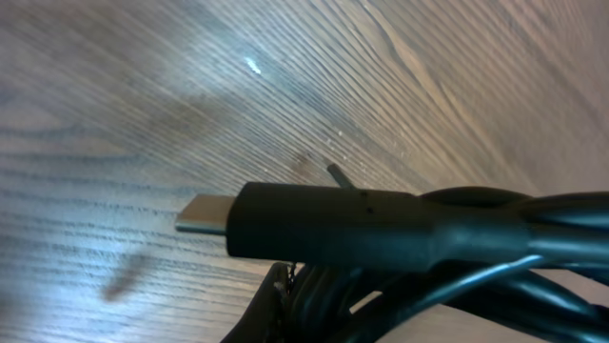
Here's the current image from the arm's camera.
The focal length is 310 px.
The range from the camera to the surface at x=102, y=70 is 6.3 inches.
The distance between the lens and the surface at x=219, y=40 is 7.0 inches.
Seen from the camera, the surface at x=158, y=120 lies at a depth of 7.0 inches.
